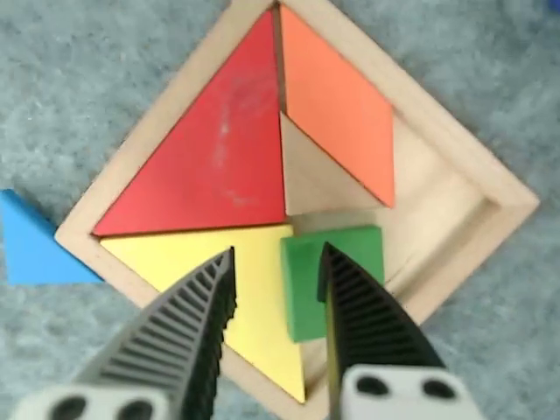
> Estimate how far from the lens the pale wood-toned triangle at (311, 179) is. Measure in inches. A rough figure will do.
5in.
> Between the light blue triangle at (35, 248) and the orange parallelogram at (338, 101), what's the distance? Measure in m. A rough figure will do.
0.11m.
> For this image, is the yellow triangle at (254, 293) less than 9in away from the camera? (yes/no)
Yes.
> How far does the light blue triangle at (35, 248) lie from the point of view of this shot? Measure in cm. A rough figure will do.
14cm.
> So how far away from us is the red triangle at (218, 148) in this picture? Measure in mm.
130mm.
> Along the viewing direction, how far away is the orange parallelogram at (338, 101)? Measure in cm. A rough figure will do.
12cm.
